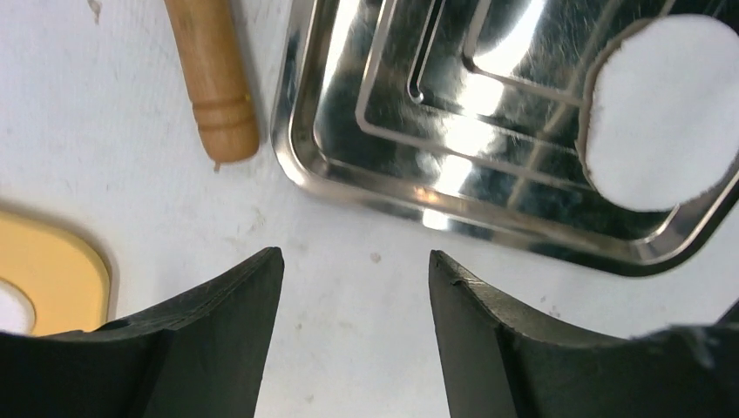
Question: Distance, please: fingertips to the metal tray at <430, 100>. Report lengths in cm.
Answer: 9.9 cm.

Question: Is the thin white dumpling wrapper at <663, 130> leftward or rightward of the gripper?
Answer: Right.

Question: My fingers vs the wooden roller at <204, 30>: how far apart, left to right, in cm?
Answer: 6.7 cm to the left.

